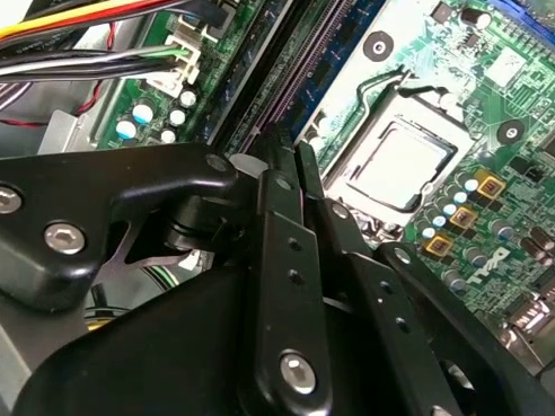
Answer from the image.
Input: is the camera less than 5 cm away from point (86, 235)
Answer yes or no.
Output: no
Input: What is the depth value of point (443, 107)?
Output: 18.8 cm
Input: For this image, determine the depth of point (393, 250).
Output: 12.9 cm
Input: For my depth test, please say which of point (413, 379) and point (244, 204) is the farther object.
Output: point (244, 204)
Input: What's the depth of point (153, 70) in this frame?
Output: 13.4 cm
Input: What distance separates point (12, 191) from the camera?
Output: 7.5 cm
